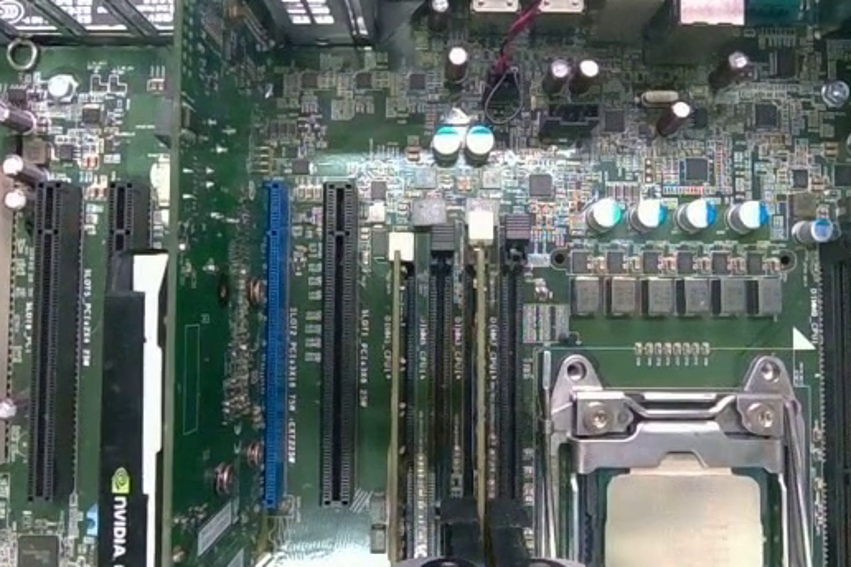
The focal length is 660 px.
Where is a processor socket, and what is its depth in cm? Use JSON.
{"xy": [680, 529], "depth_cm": 17.8}
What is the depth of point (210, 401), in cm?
13.6
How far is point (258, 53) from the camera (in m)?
0.167
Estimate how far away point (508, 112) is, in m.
0.191
